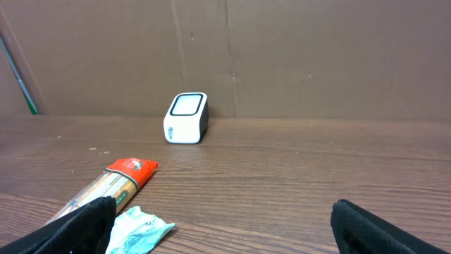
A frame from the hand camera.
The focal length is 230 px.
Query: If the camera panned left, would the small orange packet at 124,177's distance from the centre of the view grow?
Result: No.
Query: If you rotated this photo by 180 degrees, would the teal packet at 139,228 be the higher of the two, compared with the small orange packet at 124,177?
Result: Yes.
